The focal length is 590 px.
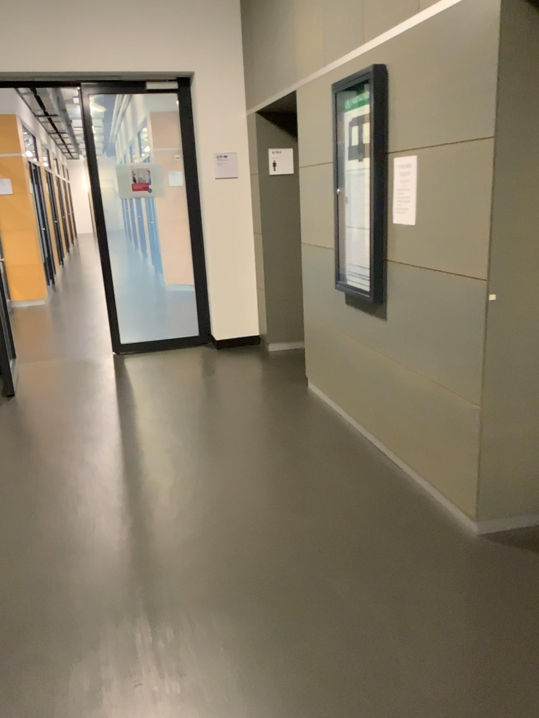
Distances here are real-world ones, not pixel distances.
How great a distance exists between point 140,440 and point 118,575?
1353 millimetres

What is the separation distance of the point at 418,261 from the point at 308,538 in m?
1.33

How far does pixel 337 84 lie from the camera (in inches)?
127

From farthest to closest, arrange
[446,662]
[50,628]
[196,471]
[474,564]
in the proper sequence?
[196,471], [474,564], [50,628], [446,662]

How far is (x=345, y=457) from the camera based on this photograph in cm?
331

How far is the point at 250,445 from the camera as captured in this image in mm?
3516

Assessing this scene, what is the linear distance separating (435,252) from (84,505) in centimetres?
205

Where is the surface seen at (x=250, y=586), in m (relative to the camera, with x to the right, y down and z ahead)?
(-0.07, 0.89, 2.25)

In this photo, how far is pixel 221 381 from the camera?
15.4 ft

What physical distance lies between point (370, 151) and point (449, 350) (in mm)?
1089

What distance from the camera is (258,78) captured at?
4.82 meters

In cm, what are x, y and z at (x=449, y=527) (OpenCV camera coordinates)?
(78, 76, 256)

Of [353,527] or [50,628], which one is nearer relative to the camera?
[50,628]

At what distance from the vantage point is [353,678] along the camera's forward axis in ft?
5.94

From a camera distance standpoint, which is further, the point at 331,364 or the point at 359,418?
the point at 331,364

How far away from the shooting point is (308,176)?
3865 mm

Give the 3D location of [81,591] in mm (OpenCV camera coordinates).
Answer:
(-717, 924, 2273)

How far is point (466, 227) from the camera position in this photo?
231 cm

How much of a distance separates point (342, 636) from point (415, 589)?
372mm

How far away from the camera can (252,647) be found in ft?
6.39

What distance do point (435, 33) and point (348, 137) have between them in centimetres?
87

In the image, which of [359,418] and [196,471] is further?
[359,418]

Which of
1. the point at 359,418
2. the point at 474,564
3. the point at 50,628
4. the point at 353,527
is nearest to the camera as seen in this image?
the point at 50,628
